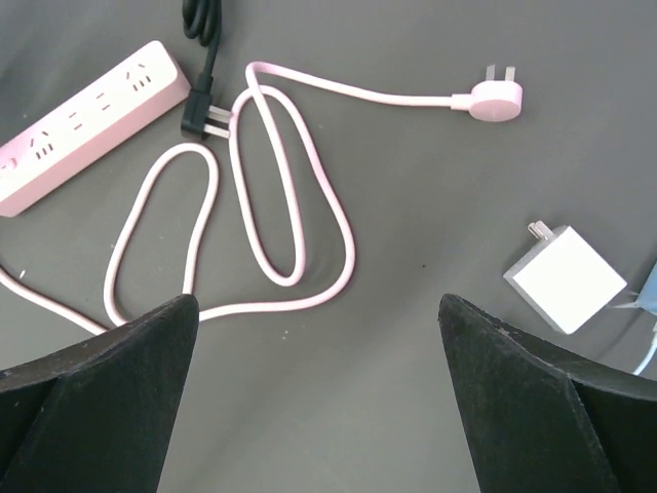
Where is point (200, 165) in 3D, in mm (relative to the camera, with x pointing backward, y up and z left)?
(-343, 72, 109)

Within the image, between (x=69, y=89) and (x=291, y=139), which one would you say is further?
(x=69, y=89)

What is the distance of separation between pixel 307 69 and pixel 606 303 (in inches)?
11.37

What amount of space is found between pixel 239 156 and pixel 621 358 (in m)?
0.34

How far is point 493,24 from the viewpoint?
321mm

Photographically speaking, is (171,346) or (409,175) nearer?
(171,346)

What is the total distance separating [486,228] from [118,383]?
28.6cm

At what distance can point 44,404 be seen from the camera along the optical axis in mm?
67

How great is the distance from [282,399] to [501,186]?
24.4 centimetres

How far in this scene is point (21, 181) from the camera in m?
0.33

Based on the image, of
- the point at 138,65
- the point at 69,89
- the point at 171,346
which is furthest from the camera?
the point at 69,89

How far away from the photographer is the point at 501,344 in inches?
3.92

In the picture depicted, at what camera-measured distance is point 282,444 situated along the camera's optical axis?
0.33 metres

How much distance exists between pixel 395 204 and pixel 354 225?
3.7 cm

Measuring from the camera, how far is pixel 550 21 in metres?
0.32

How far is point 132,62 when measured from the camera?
32.3cm

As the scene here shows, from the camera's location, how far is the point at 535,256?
28.5 cm

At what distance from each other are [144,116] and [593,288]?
1.209 ft

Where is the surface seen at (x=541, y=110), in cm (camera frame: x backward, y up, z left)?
(-31.4, 11.0, -16.8)

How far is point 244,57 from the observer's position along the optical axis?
1.125ft

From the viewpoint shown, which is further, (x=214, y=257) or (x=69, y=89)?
(x=69, y=89)

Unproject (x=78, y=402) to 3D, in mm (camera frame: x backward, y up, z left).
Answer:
(-76, -29, 48)

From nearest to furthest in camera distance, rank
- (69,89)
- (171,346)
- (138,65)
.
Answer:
1. (171,346)
2. (138,65)
3. (69,89)
